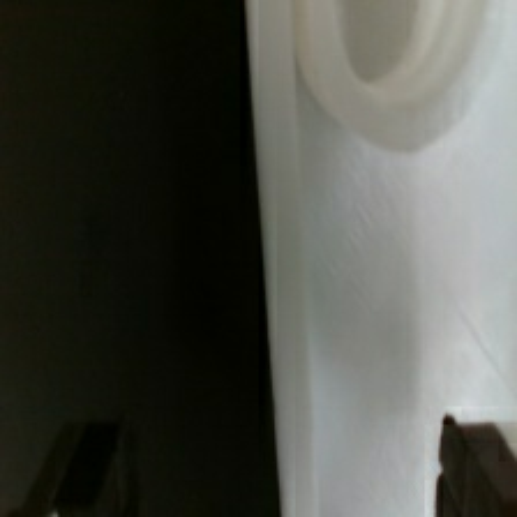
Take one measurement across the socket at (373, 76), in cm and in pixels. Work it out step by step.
Physical size ≈ 4.4 cm
Edges: (303, 76), (485, 76)
Size in pixels = 485 - 303 = 182 px
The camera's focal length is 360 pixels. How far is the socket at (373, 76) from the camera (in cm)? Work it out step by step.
Distance = focal length * physical size / size in pixels = 360 * 4.4 / 182 = 8.7 cm
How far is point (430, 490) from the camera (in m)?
0.103
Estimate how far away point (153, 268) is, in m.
0.090
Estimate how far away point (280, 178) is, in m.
0.077
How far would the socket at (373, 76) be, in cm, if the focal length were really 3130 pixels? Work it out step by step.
Distance = focal length * physical size / size in pixels = 3130 * 4.4 / 182 = 75.7 cm
